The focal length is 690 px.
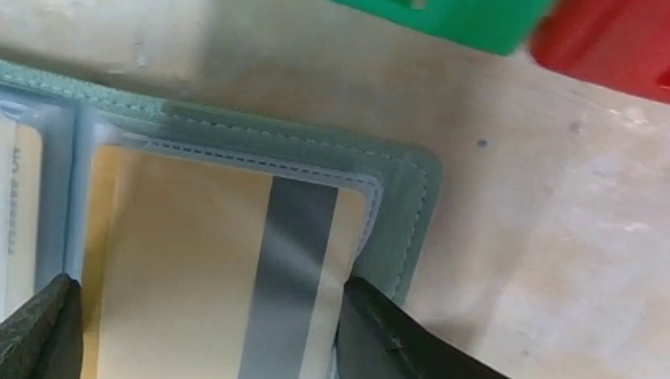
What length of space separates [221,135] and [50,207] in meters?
0.04

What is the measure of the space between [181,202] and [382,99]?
45 millimetres

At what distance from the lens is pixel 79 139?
137mm

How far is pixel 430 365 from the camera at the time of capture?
0.317 ft

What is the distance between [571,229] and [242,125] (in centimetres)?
6.8

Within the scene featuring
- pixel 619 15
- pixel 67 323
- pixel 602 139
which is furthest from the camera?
pixel 602 139

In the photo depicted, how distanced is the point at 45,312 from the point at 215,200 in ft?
0.13

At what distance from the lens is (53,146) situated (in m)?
0.14

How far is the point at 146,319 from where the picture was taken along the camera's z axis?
14.7 cm

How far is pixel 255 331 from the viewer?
147 millimetres

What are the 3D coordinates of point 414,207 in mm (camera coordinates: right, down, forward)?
(15, 4, 142)

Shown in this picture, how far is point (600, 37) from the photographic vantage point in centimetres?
9.0

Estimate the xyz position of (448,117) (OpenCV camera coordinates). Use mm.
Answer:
(21, -14, 139)

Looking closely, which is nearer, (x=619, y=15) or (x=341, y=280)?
(x=619, y=15)

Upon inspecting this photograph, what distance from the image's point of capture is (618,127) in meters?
0.14

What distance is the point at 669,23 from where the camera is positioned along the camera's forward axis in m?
0.09

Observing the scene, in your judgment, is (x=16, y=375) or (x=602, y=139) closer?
(x=16, y=375)

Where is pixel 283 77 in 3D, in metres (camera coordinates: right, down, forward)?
(-0.011, -0.023, 0.140)

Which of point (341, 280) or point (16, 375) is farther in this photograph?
point (341, 280)

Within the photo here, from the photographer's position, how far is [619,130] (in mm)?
136

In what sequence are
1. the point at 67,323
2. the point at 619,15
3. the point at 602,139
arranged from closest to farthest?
1. the point at 619,15
2. the point at 67,323
3. the point at 602,139

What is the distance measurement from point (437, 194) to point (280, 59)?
0.04 m
